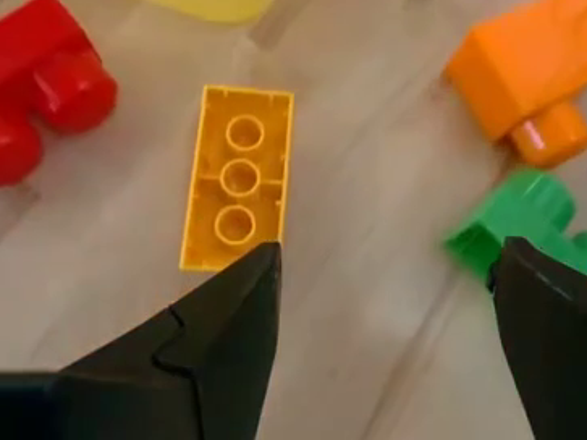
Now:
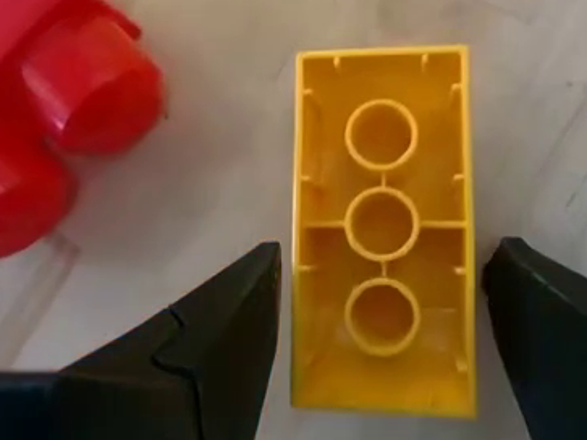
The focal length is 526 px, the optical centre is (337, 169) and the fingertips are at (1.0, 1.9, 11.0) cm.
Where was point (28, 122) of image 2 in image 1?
[24, 106]
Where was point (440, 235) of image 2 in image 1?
[271, 186]
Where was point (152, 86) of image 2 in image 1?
[112, 95]
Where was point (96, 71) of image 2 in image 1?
[81, 81]
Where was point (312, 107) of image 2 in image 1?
[209, 114]
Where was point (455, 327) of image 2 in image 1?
[273, 232]
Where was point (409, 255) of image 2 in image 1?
[253, 195]
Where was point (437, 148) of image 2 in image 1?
[273, 142]
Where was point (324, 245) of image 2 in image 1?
[206, 186]
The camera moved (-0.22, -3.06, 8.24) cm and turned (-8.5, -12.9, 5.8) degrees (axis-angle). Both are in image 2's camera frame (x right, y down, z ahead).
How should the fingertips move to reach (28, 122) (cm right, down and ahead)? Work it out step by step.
Match in image 1: (24, 106)
Lens distortion: small
Without the rotation = (24, 106) rotated by (8.5, 12.9, -5.8) degrees = (154, 59)
Disparity in x = 154 - 28 = 126 px
Pixels from centre = 154 - 337 = -183 px
Depth = (focal length * move right - pixels from centre * move ahead) / disparity = (526 * (-0.22) - (-183) * 8.24) / 126 = (-115.72 - (-1507.92)) / 126 = 1392.2 / 126 = 11.0 cm
Right of the camera = (x - centre x) * depth / focal length = (28 - 337) * 11.0 / 526 = -6.5 cm
Down from the camera = (y - centre y) * depth / focal length = (122 - 169) * 11.0 / 526 = -1.0 cm
Offset = (right, down, depth) - fingertips = (-6.5, -1.0, 11.0) - (1.0, 1.9, 11.0) = (-7.5, -2.9, 0.0) cm
Between the fingers? no
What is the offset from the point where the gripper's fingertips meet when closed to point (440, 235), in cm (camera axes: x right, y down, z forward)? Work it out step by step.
Match in image 1: (271, 186)
Lens distortion: small
Without the rotation = (271, 186) rotated by (8.5, 12.9, -5.8) degrees = (388, 108)
Disparity in y = 108 - 235 = -127 px
Pixels from centre = 108 - 169 = -61 px
Depth = (focal length * move down - pixels from centre * move ahead) / disparity = (526 * (-3.06) - (-61) * 8.24) / (-127) = (-1609.56 - (-502.64)) / (-127) = -1106.92 / (-127) = 8.7 cm
Right of the camera = (x - centre x) * depth / focal length = (440 - 337) * 8.7 / 526 = 1.7 cm
Down from the camera = (y - centre y) * depth / focal length = (235 - 169) * 8.7 / 526 = 1.1 cm
Offset = (right, down, depth) - fingertips = (1.7, 1.1, 8.7) - (1.0, 1.9, 11.0) = (0.7, -0.8, -2.3) cm
Between the fingers? maybe
